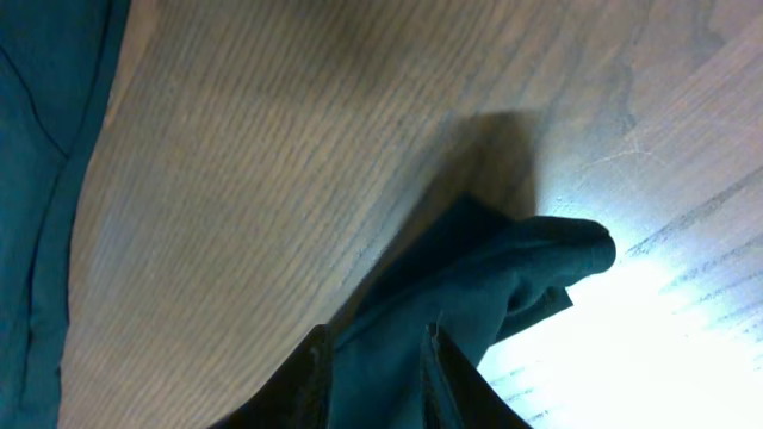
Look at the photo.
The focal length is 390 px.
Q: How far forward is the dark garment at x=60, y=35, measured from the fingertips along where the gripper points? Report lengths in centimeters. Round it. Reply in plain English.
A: The fingertips would come level with the dark garment at x=60, y=35 after a forward move of 12 cm.
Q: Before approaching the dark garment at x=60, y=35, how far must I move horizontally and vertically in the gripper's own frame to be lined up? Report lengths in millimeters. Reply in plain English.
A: To center the dark garment at x=60, y=35 on the tool axis, the gripper moves 143 mm to the left and 72 mm up.
